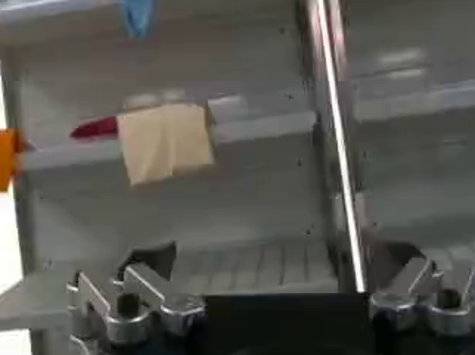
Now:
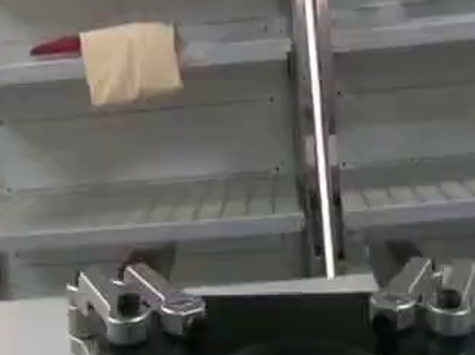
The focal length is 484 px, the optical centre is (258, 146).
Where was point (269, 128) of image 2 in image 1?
[298, 193]
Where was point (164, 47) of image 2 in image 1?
[196, 127]
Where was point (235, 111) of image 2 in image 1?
[264, 177]
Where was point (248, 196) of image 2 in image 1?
[282, 262]
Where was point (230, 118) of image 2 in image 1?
[260, 185]
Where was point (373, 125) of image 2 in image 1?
[402, 185]
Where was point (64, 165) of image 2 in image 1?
[101, 237]
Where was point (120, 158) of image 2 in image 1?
[155, 228]
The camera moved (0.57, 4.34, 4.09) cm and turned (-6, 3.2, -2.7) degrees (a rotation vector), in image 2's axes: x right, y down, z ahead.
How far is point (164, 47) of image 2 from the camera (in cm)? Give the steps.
Same point in image 1: (196, 127)
Lens distortion: small
With the camera's turn undone = (196, 127) rotated by (6, -3.2, 2.7) degrees = (170, 72)
Parallax in y = 72 − 47 = 25 px
Pixels from centre = 72 − 146 = -74 px
Depth = (focal length × move down − pixels from centre × move ahead) ÷ parallax = (484 × 4.34 − (-74) × 4.09) ÷ 25 = (2100.56 − (-302.66)) ÷ 25 = 2403.22 ÷ 25 = 96.1 cm
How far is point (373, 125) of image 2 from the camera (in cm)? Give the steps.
Same point in image 1: (402, 185)
Lens distortion: small
With the camera's turn undone = (402, 185) rotated by (6, -3.2, 2.7) degrees = (372, 140)
Parallax in y = 140 − 125 = 15 px
Pixels from centre = 140 − 146 = -6 px
Depth = (focal length × move down − pixels from centre × move ahead) ÷ parallax = (484 × 4.34 − (-6) × 4.09) ÷ 15 = (2100.56 − (-24.54)) ÷ 15 = 2125.1 ÷ 15 = 141.7 cm
